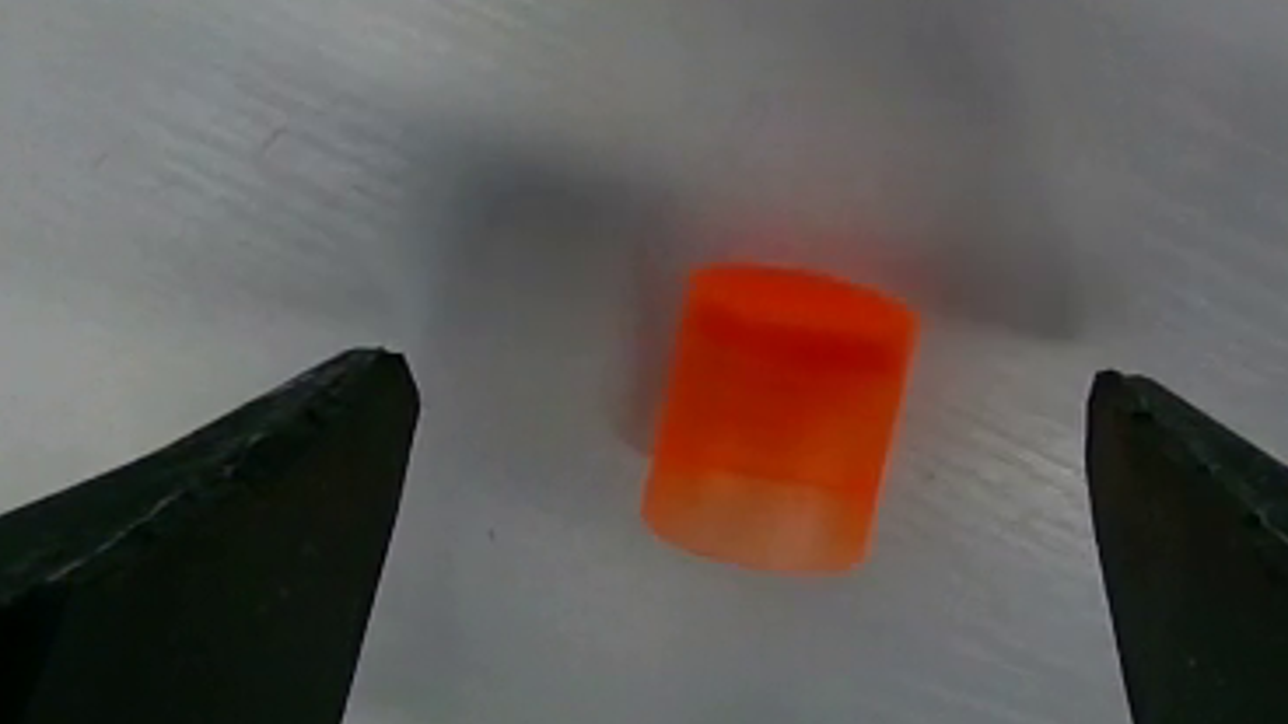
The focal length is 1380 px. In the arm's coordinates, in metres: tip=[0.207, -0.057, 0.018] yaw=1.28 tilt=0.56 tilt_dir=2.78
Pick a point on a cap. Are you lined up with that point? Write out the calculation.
Cap: pixel (789, 365)
Spot straight below the gripper: (738, 391)
Offset right in the image ≈ 0.005 m
Offset up in the image ≈ 0.004 m
Image right, in the arm's axes = (cos(yaw), sin(yaw)) = (cos(1.28), sin(1.28)) = (0.287, 0.958)
Image up, in the arm's axes = (-sin(yaw), cos(yaw)) = (-0.958, 0.287)
Move = offset right * image right + offset up * image up = 0.005 * (0.287, 0.958) + 0.004 * (-0.958, 0.287) = (-0.002, 0.006) m
New position = tip + move = (0.207, -0.057) + (-0.002, 0.006) = (0.205, -0.051) m
Length of the move = sqrt((-0.002)^2 + 0.006^2) = 0.006 m
Lined up (within 0.02 m)? 0.006 < 0.02, so yes
